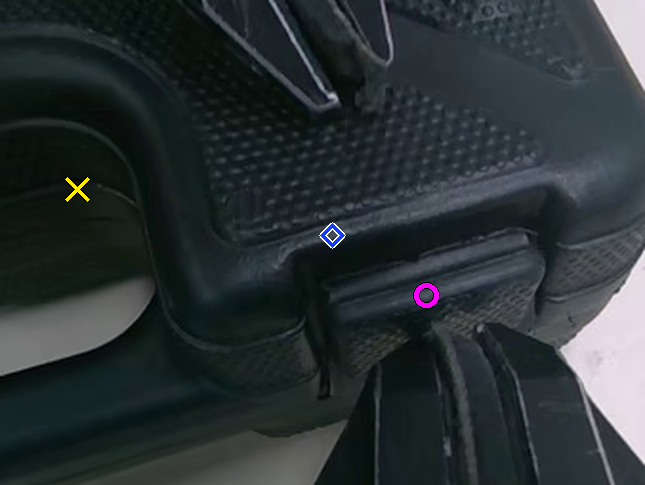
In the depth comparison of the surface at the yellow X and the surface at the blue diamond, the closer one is the surface at the blue diamond.
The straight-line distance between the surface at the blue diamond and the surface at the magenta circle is 1.3 centimeters.
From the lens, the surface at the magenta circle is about 8.7 centimeters away.
